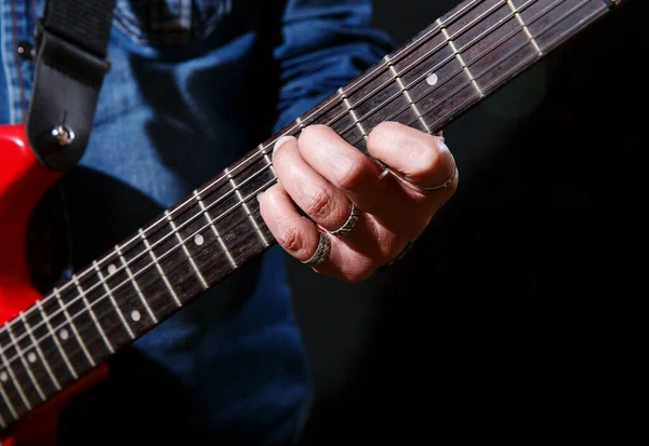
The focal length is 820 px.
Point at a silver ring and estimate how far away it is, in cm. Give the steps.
Pixel: (442, 185)
Edges: (424, 192), (457, 173)
Apparent size = √((457 − 424)² + (192 − 173)²) = 38 px
Actual size ≈ 2.0 cm
Distance = focal length × actual size / apparent size = 820 × 2.0 / 38 = 43.2 cm
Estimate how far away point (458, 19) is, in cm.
40.6
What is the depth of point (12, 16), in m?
0.64
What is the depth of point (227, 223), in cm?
47.1
